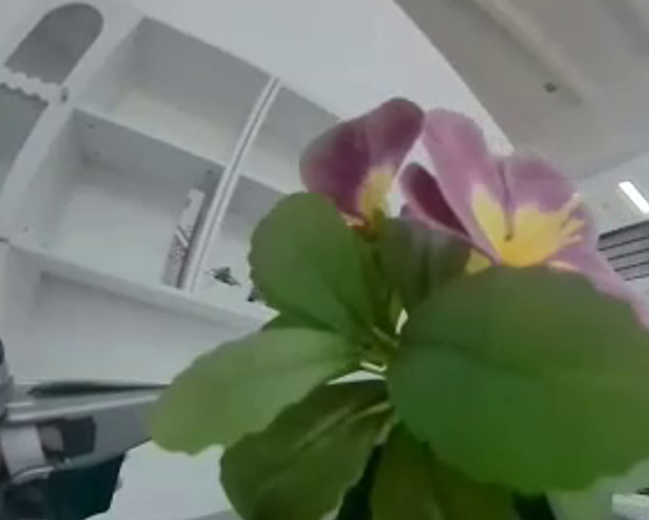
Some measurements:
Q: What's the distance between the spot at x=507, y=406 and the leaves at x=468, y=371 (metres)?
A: About 0.010 metres.
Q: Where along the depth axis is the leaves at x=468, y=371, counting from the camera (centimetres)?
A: About 5.6 centimetres.
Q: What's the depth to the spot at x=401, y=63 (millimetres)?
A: About 1560 millimetres.
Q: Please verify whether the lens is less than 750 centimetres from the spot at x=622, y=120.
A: Yes.
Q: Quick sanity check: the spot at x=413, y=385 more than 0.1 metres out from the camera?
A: No.
